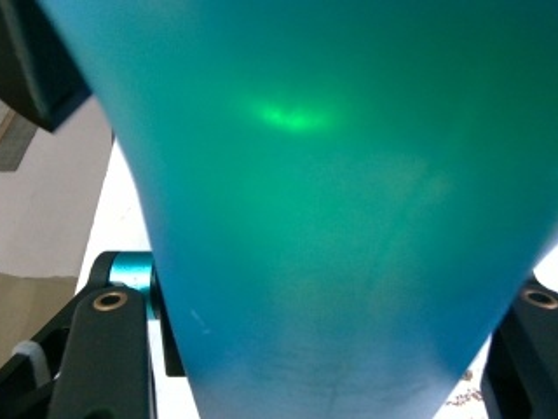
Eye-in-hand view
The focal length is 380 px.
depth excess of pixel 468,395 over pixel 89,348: 6.2 inches
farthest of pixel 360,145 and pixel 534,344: pixel 534,344
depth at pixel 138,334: 2.5 inches
